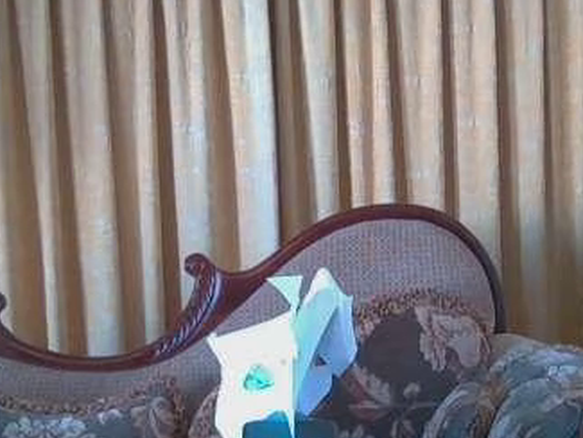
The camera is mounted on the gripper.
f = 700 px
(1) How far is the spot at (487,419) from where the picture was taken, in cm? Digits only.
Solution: 127.8
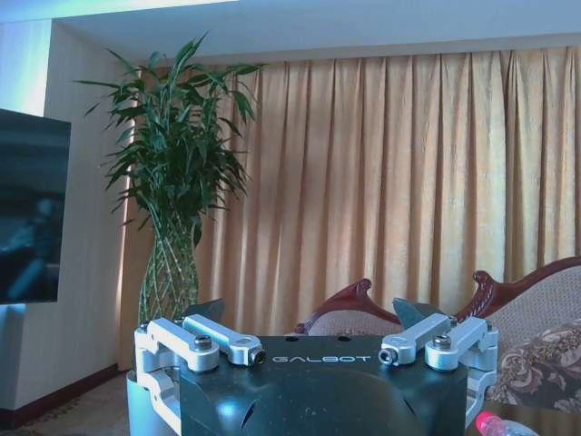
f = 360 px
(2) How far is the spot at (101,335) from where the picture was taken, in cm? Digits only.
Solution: 251.8
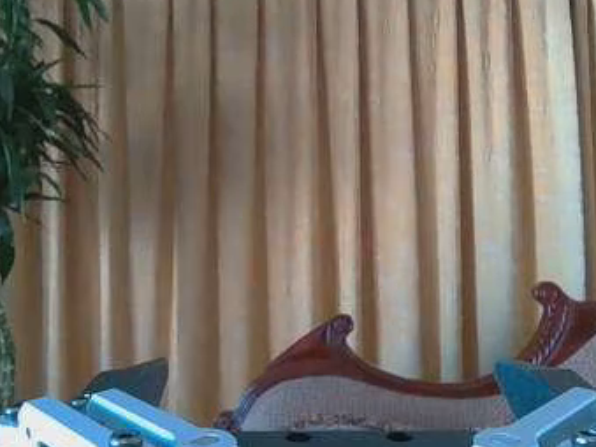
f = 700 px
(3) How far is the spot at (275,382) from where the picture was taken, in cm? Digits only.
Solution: 184.8
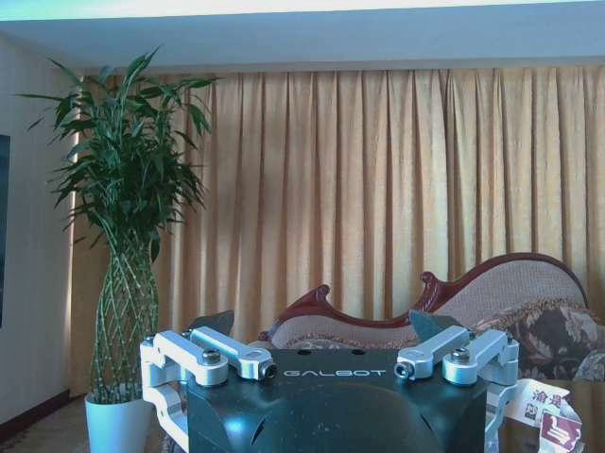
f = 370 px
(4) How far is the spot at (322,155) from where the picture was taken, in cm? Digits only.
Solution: 259.4
